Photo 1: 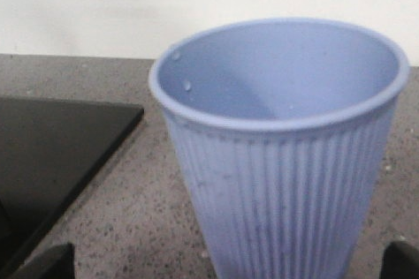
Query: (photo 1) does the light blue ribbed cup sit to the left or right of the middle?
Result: Right
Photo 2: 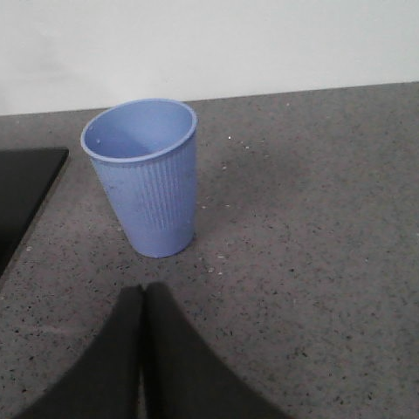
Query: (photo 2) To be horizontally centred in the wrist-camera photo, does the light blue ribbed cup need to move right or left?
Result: Right
